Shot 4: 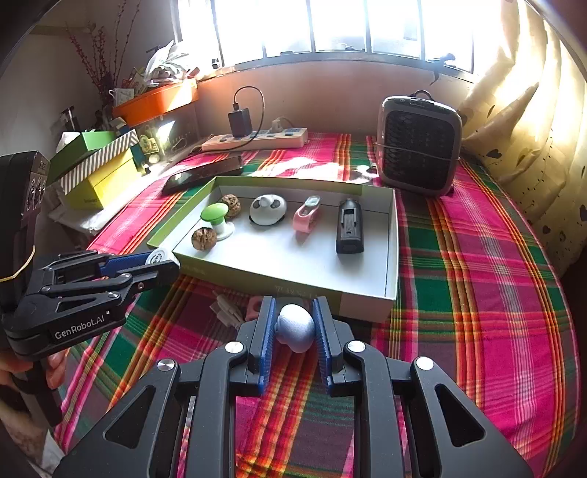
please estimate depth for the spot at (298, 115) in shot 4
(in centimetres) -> About 54.3 cm from the camera.
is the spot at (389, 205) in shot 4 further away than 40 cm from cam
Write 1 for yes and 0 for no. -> 0
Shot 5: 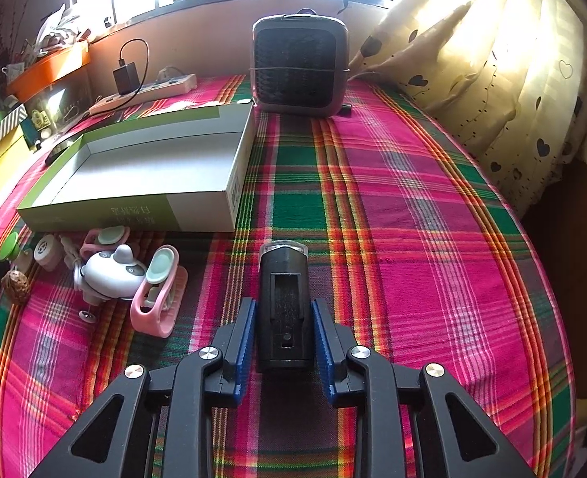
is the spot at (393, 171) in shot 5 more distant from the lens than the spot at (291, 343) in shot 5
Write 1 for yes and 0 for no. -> 1
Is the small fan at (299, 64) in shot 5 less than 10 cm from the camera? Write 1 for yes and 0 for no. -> 0
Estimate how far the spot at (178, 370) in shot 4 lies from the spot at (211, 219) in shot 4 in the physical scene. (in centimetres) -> 18.8 cm or so.
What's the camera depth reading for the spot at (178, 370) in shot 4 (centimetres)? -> The spot at (178, 370) in shot 4 sits about 6.5 cm away.
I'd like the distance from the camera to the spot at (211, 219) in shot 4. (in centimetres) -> I'd say 23.2 cm.
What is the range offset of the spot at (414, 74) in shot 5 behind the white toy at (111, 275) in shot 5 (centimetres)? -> Around 28.6 cm, I think.
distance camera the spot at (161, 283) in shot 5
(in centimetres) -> 11.6 cm from the camera.
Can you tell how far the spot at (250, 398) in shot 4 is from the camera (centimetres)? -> Approximately 13.1 cm.
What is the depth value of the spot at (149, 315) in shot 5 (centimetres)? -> I'd estimate 10.2 cm.
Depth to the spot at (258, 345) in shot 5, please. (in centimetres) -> Depth: 10.3 cm.
